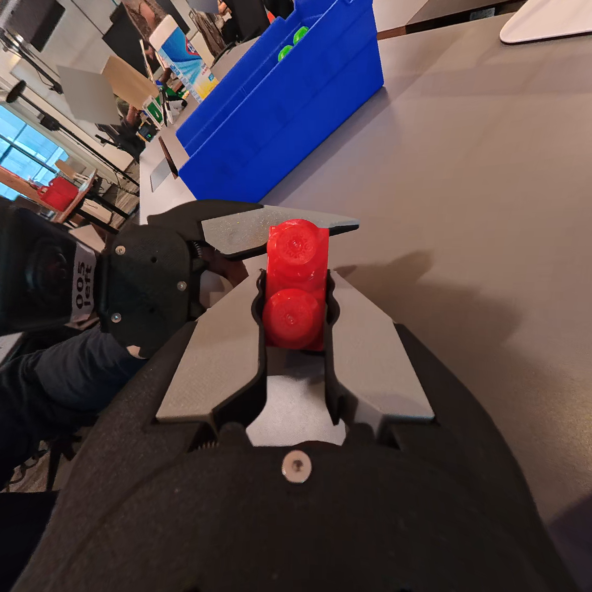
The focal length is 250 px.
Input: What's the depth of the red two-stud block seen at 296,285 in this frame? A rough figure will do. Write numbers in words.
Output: Twelve centimetres
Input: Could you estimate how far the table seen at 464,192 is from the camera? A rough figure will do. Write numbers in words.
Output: Nineteen centimetres
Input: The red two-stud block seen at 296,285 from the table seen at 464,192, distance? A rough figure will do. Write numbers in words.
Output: Seventeen centimetres
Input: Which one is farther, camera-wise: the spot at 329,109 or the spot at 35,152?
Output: The spot at 35,152
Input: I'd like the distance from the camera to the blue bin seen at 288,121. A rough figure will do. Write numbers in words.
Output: Thirty centimetres
